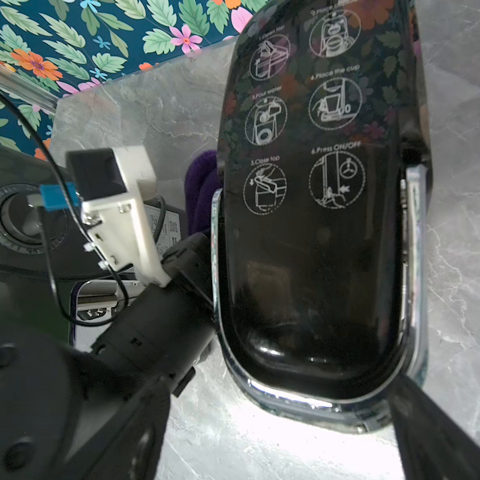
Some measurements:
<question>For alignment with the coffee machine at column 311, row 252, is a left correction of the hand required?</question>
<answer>no</answer>
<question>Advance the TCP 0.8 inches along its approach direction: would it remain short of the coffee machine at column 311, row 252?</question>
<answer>yes</answer>
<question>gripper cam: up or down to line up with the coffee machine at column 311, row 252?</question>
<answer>up</answer>
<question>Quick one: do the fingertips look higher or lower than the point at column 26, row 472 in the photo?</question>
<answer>higher</answer>
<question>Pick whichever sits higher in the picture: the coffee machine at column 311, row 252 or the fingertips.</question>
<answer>the coffee machine at column 311, row 252</answer>
